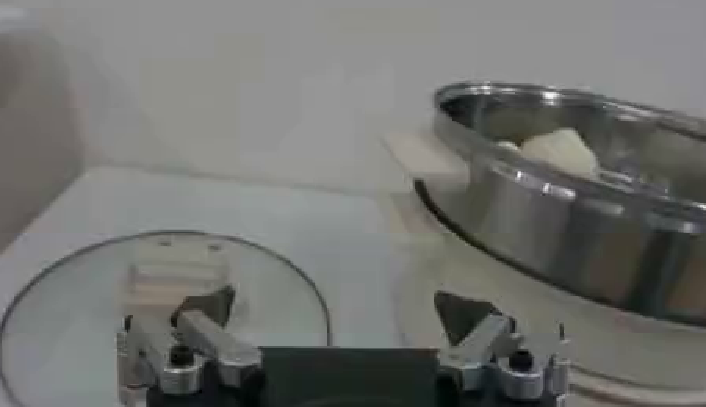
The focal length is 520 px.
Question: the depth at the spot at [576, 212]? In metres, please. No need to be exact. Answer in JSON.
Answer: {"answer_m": 0.31}

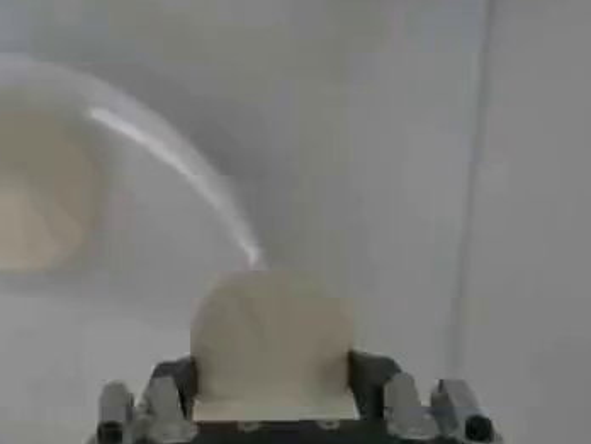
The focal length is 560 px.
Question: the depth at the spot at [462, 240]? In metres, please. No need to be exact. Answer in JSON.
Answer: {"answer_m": 0.41}

